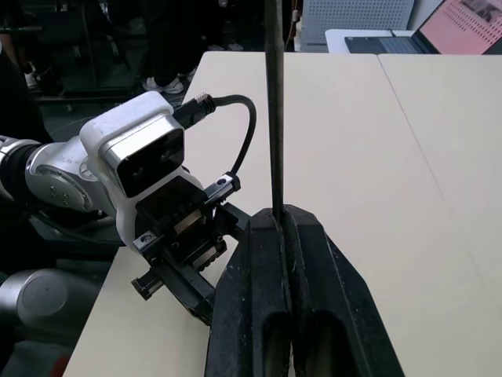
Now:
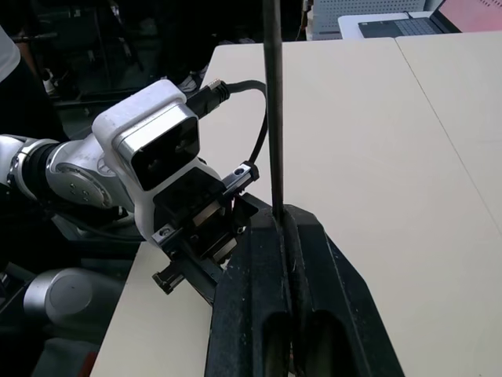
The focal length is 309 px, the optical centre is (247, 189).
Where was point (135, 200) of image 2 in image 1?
[117, 206]
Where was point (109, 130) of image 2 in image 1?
[96, 138]
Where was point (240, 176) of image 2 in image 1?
[222, 186]
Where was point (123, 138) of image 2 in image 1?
[110, 146]
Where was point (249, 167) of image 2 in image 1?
[231, 178]
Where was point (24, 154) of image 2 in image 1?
[3, 153]
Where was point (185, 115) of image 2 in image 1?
[171, 127]
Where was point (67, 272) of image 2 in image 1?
[41, 273]
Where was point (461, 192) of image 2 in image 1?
[433, 207]
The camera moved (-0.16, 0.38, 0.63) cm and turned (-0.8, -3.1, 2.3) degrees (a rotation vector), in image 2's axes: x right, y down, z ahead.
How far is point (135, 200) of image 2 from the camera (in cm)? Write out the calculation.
Match in image 1: (117, 206)
Lens distortion: small
Corrected for the turn = (117, 206) rotated by (0.8, 3.1, -2.3) degrees = (137, 206)
Parallax in y = 206 − 200 = 6 px, too small to triangulate
Estimated depth ≈ 18.3 cm
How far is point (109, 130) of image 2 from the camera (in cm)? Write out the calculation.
Match in image 1: (96, 138)
Lens distortion: small
Corrected for the turn = (96, 138) rotated by (0.8, 3.1, -2.3) degrees = (114, 141)
Parallax in y = 141 − 130 = 11 px
Pixels from centre = 141 − 189 = -48 px
Depth = (focal length × move down − pixels from centre × move ahead) / parallax = (309 × 0.38 − (-48) × 0.63) / 11 = (117.42 − (-30.24)) / 11 = 147.66 / 11 = 13.4 cm
